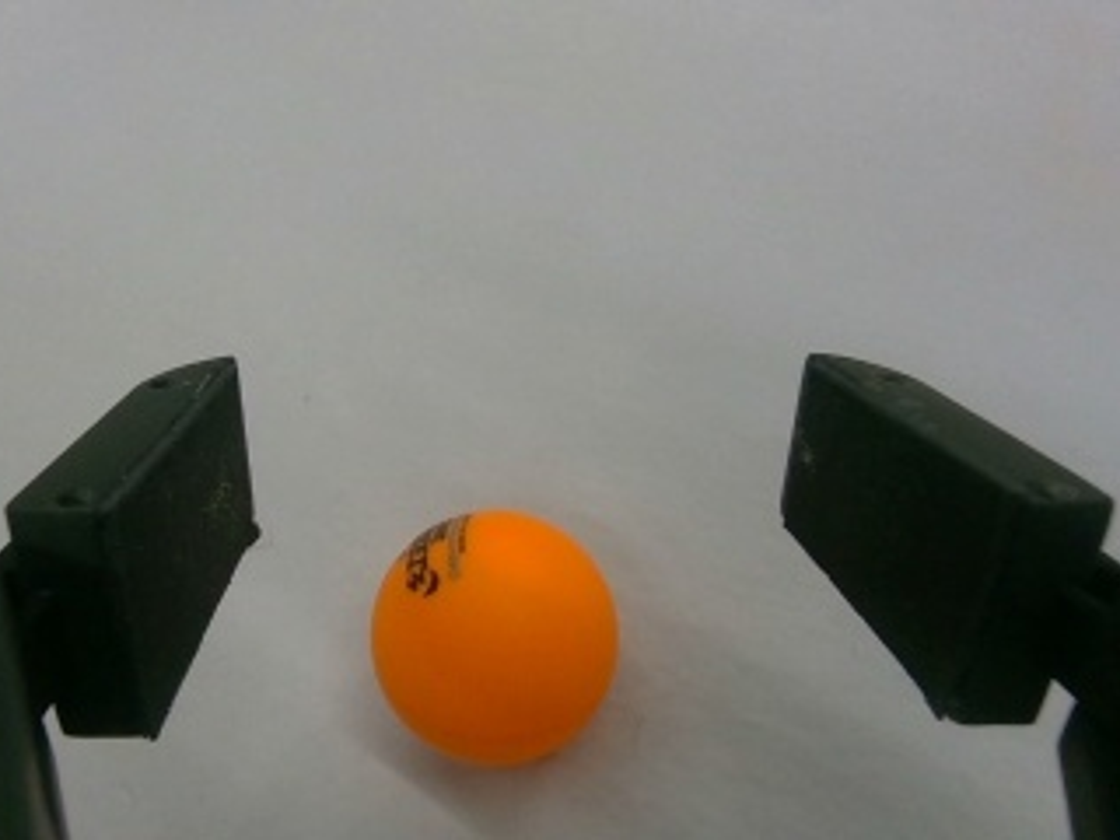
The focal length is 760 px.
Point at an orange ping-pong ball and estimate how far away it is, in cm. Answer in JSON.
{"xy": [495, 631], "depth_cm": 11.3}
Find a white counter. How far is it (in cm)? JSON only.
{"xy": [565, 211], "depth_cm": 20.8}
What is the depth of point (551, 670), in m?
0.114
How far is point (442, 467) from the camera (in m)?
0.168
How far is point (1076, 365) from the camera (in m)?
0.165
